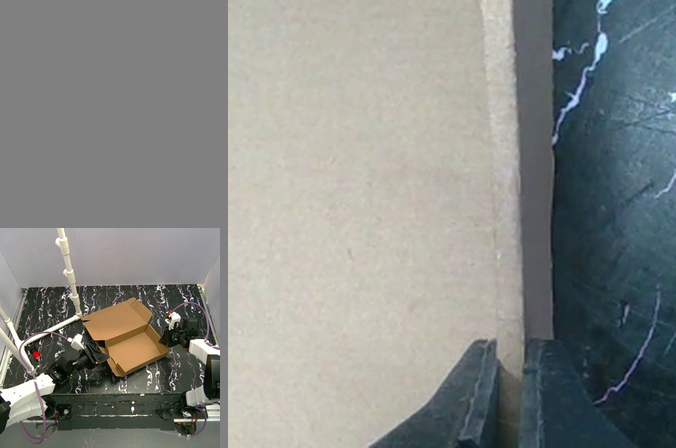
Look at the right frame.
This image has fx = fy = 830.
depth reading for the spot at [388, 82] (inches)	8
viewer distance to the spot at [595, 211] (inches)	7
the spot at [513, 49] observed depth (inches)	5
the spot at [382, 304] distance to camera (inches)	8
